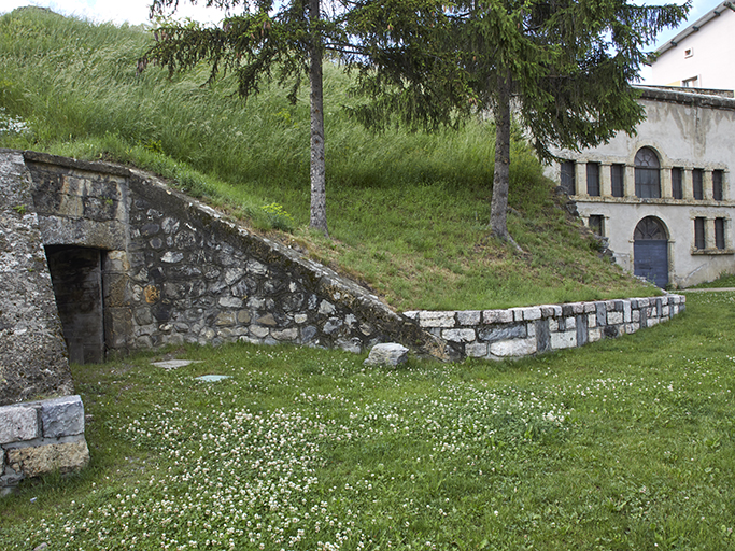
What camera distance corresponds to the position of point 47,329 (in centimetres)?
467

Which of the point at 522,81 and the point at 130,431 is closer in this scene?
the point at 130,431

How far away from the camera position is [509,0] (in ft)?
35.1

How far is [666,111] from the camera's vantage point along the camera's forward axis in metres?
20.2

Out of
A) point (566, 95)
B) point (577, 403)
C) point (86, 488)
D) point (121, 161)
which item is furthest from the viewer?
point (566, 95)

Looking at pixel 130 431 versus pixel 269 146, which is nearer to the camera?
pixel 130 431

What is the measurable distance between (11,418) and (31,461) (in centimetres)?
35

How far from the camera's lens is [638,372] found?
282 inches

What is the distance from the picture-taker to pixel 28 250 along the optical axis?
17.6 feet

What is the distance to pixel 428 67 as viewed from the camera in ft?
34.6

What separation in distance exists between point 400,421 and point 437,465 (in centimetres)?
91

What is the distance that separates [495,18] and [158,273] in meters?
7.72

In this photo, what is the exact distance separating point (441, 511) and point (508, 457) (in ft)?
3.50

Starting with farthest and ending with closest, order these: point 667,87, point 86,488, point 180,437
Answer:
point 667,87 → point 180,437 → point 86,488

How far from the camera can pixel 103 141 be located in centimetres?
941

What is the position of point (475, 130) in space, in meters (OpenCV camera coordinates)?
(3.55, -4.78, 17.20)

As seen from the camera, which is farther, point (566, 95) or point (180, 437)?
point (566, 95)

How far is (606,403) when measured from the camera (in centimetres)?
564

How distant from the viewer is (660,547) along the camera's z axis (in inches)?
121

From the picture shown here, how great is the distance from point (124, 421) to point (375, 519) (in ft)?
9.28

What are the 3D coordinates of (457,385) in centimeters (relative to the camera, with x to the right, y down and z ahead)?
(110, 135, 635)

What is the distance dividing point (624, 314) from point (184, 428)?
838 centimetres

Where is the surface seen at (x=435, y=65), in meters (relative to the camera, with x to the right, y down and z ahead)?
(1.31, -4.06, 10.03)
